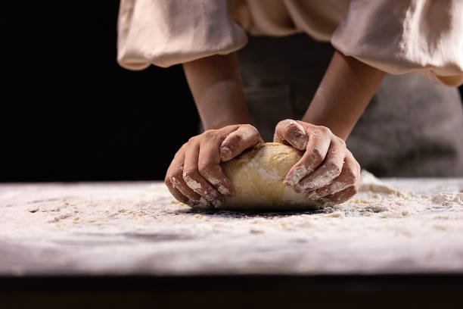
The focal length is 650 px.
Input: Estimate the distance from the camera to the clump of dough at [265, 179]. Give it in centimeters. Tell me briefly.
Output: Around 69.1 centimeters.
